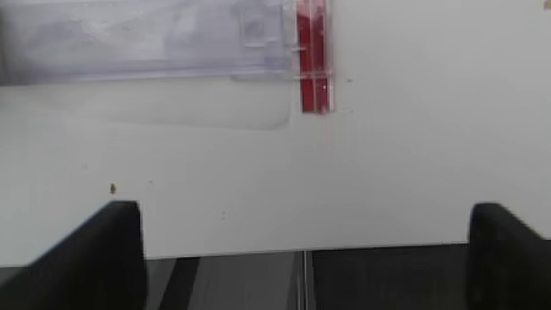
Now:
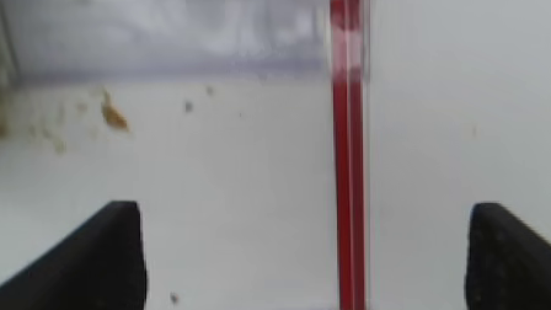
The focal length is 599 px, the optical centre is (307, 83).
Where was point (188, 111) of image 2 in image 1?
out of view
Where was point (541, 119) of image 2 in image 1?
out of view
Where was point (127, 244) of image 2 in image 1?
on the gripper
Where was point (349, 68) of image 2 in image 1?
out of view
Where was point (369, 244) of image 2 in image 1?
out of view
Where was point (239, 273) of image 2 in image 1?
out of view
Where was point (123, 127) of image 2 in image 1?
out of view
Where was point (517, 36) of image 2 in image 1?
out of view
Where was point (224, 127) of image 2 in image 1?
out of view
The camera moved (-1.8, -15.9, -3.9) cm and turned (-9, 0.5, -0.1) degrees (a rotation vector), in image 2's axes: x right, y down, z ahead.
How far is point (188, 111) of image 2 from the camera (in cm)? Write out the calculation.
In image 1: out of view, so can't triangulate
Depth by eye ~ 20.6 cm
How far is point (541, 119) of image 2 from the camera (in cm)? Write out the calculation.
In image 1: out of view, so can't triangulate
Depth by eye ~ 21.2 cm
